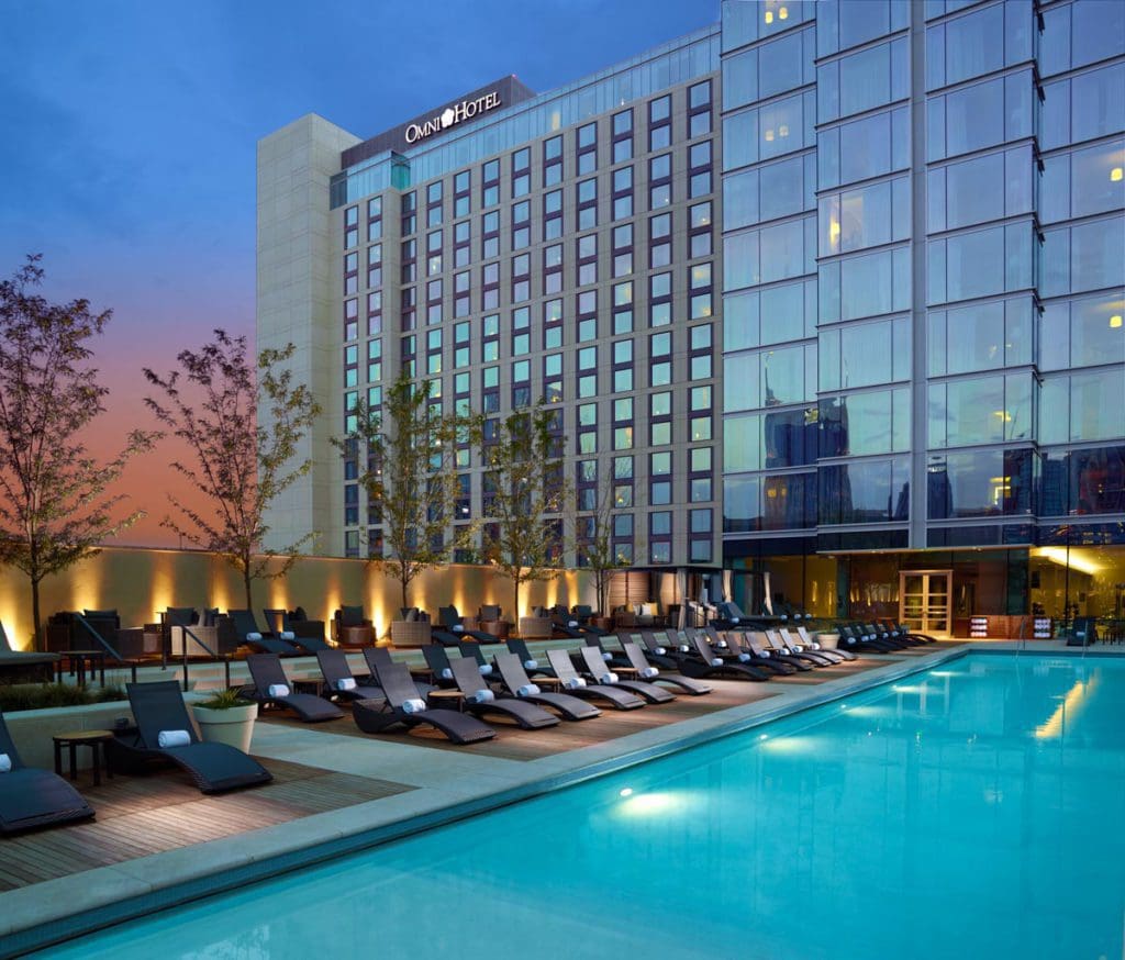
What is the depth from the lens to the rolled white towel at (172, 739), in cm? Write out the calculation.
Edges: (157, 741), (191, 736)
Physical size across the view ≈ 30.8 cm
Size in the image = √((191 − 157)² + (741 − 736)²) = 34 px
Focal length ≈ 910 px
Distance = focal length × physical size / size in the image = 910 × 30.8 / 34 = 824.4 cm
